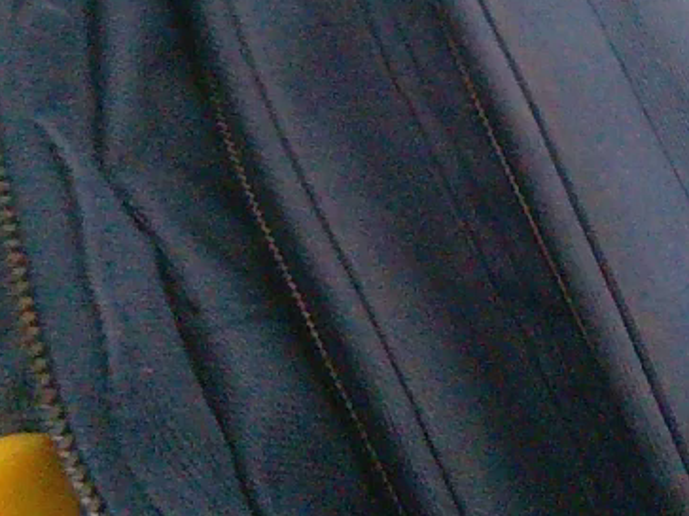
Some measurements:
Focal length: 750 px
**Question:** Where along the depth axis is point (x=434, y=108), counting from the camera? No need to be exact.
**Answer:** 14 centimeters

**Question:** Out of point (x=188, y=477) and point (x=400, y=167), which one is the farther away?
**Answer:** Point (x=400, y=167)

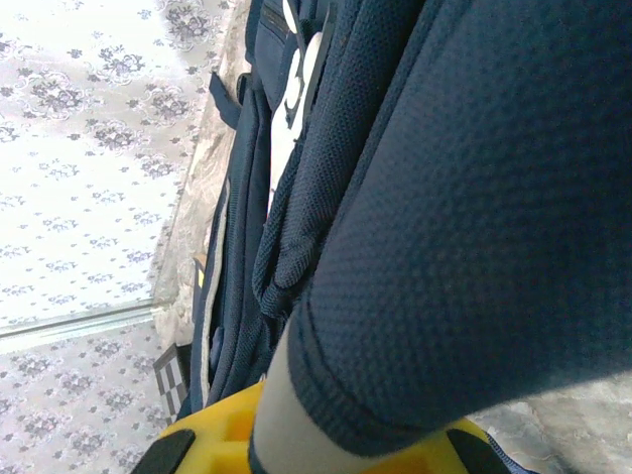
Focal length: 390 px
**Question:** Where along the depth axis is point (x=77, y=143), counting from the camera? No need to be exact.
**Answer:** 51 centimeters

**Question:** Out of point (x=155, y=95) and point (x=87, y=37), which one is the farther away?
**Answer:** Point (x=155, y=95)

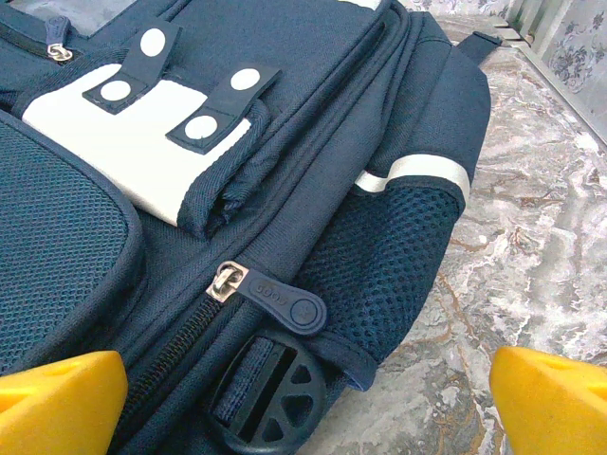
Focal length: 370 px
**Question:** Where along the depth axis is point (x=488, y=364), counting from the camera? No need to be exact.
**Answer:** 15 centimeters

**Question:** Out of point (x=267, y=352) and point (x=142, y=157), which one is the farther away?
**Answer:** Point (x=142, y=157)

